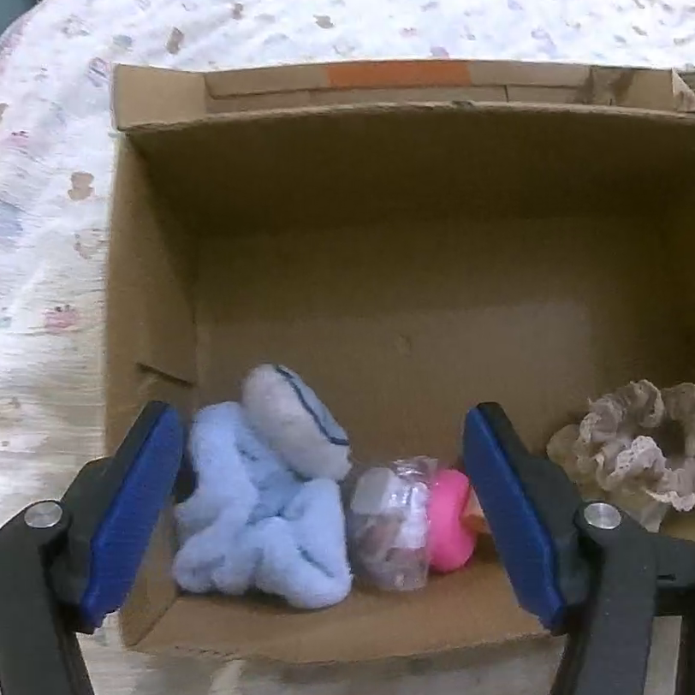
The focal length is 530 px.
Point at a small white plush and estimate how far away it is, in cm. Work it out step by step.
Location: (288, 415)
Edges: (272, 449), (320, 402)
Size in the image = sqrt((320 - 272)**2 + (449 - 402)**2) = 67 px
Real size ~ 2.7 cm
Distance = focal length * real size / size in the image = 530 * 2.7 / 67 = 21.4 cm
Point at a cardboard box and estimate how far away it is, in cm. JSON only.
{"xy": [430, 238], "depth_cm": 27.2}
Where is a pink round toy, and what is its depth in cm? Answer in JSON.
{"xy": [449, 539], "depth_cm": 19.3}
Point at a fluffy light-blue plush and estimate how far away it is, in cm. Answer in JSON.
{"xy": [264, 527], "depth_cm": 18.0}
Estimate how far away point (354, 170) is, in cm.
21.8
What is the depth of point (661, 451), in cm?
19.2
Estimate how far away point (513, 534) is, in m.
0.080
